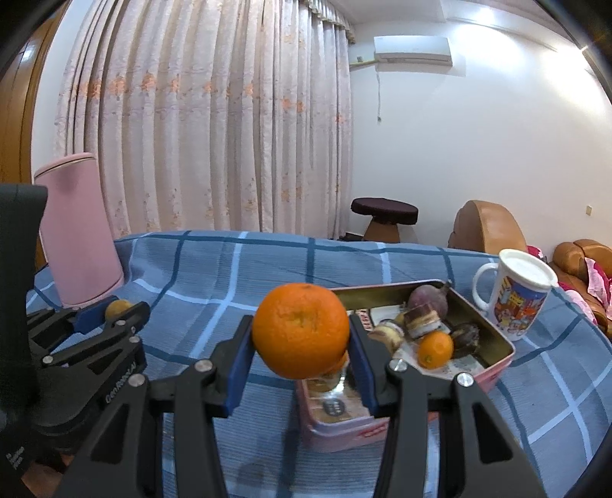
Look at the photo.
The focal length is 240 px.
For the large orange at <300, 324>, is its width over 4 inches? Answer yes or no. No
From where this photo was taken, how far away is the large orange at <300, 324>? About 3.7 inches.
